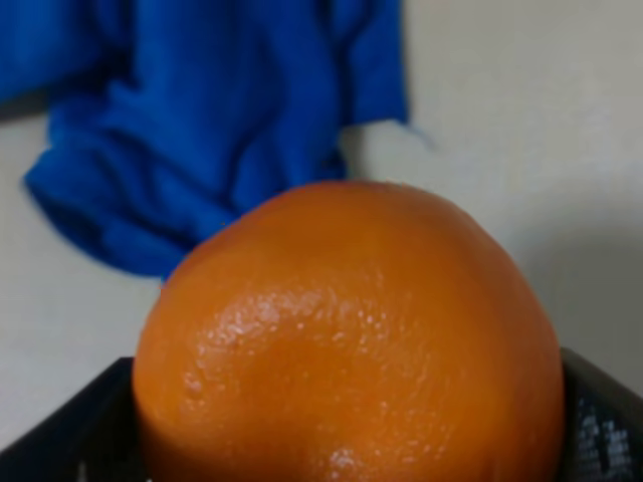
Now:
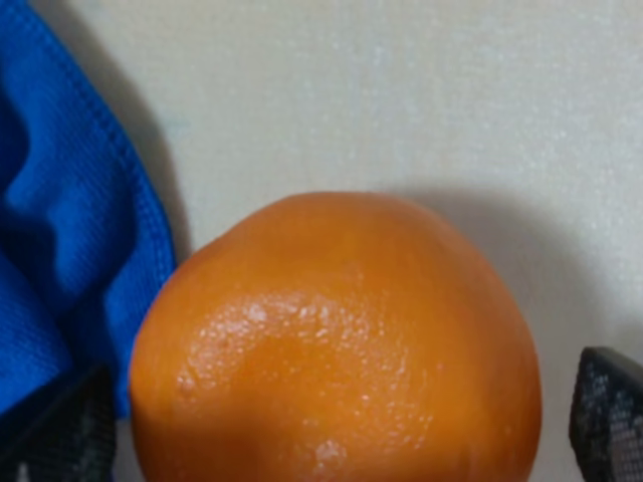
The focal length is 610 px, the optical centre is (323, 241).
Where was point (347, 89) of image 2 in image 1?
out of view
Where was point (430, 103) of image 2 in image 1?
out of view
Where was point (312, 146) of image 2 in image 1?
out of view
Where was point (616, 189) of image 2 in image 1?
out of view
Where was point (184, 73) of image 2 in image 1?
out of view
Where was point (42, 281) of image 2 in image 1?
[322, 31]
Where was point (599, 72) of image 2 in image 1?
out of view
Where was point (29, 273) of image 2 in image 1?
[316, 24]
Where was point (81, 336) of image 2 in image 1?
[336, 71]
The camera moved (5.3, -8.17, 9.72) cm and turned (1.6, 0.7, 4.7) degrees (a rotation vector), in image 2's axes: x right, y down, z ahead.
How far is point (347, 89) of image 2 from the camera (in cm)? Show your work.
Match in image 1: out of view, so can't triangulate
Depth by eye ~ 14.7 cm
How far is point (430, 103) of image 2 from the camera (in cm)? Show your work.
Match in image 1: out of view, so can't triangulate
Depth by eye ~ 14.7 cm
